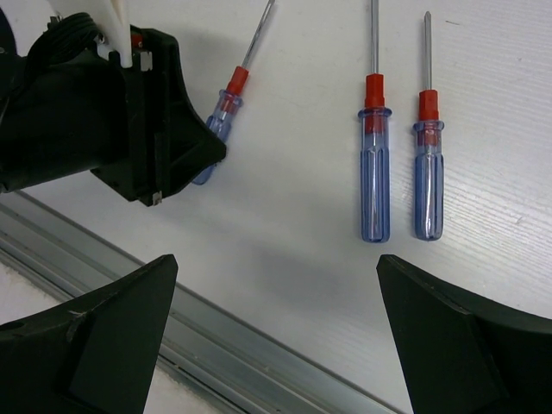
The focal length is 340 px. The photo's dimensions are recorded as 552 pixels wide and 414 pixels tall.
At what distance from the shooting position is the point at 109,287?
106mm

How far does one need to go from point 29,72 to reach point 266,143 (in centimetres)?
16.4

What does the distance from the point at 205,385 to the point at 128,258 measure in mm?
137

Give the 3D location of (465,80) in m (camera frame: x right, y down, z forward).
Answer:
(0.128, -0.089, 0.233)

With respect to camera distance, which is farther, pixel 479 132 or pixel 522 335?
pixel 479 132

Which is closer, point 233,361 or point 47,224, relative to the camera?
point 233,361

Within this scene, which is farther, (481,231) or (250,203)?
(250,203)

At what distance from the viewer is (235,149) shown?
0.940 feet

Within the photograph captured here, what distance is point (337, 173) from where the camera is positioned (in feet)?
0.851

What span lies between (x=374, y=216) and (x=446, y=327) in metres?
0.151

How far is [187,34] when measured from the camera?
0.302m

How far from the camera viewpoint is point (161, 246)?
309mm

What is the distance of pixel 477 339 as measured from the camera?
0.245 feet

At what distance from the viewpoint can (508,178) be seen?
0.734 feet

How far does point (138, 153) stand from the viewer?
0.631 feet

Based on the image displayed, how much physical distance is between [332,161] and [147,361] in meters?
0.190

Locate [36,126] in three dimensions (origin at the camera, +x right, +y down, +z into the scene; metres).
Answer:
(-0.108, -0.037, 0.149)

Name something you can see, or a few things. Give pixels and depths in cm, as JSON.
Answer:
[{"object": "metal rail", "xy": [225, 346], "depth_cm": 29.0}]
